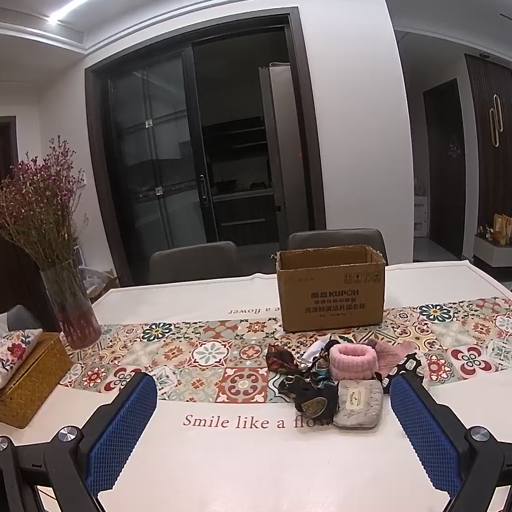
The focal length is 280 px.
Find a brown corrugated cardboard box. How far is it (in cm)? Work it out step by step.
Pixel: (334, 286)
Edge pixels: (279, 292), (384, 283)
Span in pixels = sqrt((384 - 279)**2 + (292 - 283)**2) = 105 px
Actual span ~ 22.7 cm
Depth = focal length * actual span / span in pixels = 280 * 22.7 / 105 = 60.5 cm
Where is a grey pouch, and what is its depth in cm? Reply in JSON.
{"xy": [359, 397], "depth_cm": 41.7}
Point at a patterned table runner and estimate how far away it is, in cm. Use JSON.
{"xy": [198, 362], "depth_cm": 58.2}
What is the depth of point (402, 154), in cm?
146.7
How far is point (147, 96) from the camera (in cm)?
147.7
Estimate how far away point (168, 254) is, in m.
1.051
